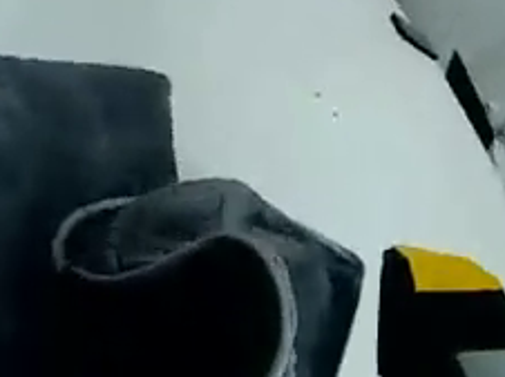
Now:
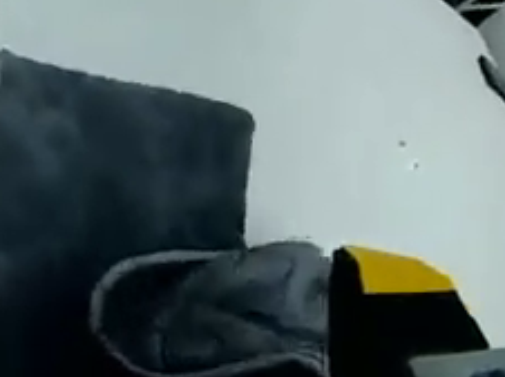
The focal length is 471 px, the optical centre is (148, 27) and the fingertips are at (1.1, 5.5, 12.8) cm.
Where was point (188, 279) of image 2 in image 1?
[131, 207]
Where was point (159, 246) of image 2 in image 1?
[106, 194]
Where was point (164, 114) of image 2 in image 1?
[94, 85]
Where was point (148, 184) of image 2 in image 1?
[89, 144]
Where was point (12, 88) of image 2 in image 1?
out of view
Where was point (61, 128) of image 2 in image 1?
[7, 104]
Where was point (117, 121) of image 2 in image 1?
[54, 94]
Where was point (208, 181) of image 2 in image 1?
[140, 136]
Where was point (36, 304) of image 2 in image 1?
[5, 254]
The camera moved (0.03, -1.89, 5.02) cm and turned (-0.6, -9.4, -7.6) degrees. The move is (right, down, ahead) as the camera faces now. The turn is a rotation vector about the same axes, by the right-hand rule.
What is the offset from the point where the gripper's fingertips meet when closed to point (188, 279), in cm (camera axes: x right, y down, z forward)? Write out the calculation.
Match in image 1: (131, 207)
Lens distortion: too large to triangulate
Depth ≈ 21.4 cm
Right of the camera ≈ 2.0 cm
Down from the camera ≈ 12.8 cm
Offset = (right, down, depth) − fingertips = (2.0, 12.8, 21.4) − (1.1, 5.5, 12.8) = (0.9, 7.3, 8.6) cm
Between the fingers? no
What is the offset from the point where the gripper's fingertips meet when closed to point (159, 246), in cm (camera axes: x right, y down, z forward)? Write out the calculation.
Match in image 1: (106, 194)
Lens distortion: too large to triangulate
Depth ≈ 25.6 cm
Right of the camera ≈ 0.7 cm
Down from the camera ≈ 12.9 cm
Offset = (right, down, depth) − fingertips = (0.7, 12.9, 25.6) − (1.1, 5.5, 12.8) = (-0.4, 7.4, 12.8) cm
Between the fingers? no
